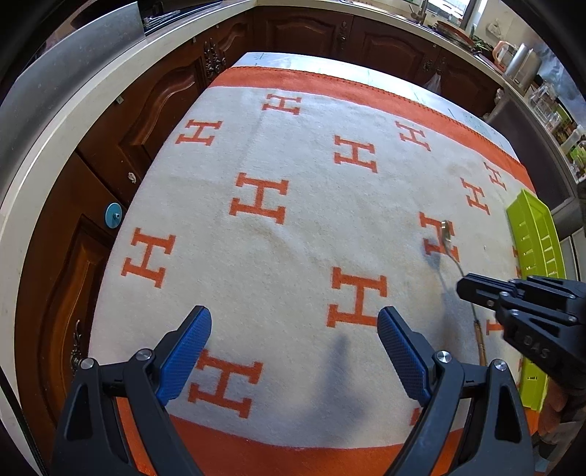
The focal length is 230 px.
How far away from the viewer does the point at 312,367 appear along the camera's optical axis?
0.461ft

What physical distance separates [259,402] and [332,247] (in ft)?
0.421

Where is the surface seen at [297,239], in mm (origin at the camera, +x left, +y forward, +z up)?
(-4, 174, 7)

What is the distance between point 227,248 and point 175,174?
0.327 feet

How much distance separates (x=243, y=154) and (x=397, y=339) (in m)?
0.201

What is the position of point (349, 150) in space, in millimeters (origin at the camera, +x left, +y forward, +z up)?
(-60, 215, 103)

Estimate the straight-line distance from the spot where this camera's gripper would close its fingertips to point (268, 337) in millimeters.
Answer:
35

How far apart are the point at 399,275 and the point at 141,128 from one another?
0.398 metres

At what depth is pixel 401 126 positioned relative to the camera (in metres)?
0.244

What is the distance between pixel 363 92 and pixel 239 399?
397mm

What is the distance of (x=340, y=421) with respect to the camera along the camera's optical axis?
0.125 meters

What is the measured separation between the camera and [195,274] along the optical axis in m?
0.159

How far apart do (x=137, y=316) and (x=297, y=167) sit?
0.191m

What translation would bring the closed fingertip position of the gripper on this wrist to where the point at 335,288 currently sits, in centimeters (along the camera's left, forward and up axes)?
(-3.2, 3.2, 0.5)

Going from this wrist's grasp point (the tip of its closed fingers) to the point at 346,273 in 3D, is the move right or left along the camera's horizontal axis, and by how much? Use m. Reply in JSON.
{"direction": "right", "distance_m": 0.042}

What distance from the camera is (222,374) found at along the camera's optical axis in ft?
0.441

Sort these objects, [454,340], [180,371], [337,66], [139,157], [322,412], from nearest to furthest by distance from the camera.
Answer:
[180,371]
[322,412]
[454,340]
[139,157]
[337,66]

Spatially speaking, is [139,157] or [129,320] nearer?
[129,320]

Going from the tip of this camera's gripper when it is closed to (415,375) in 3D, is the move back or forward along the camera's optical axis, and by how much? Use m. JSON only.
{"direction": "back", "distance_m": 0.063}

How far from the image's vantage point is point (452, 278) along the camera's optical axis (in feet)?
0.560

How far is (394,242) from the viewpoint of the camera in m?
0.180

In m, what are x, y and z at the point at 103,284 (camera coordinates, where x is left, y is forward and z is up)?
(0.169, 0.148, -0.032)

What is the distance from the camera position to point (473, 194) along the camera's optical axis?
21.4cm

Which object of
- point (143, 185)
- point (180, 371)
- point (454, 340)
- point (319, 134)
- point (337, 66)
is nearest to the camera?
point (180, 371)

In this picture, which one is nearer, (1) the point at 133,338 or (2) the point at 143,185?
(1) the point at 133,338

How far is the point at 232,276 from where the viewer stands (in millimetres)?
161

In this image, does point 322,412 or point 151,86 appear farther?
point 151,86
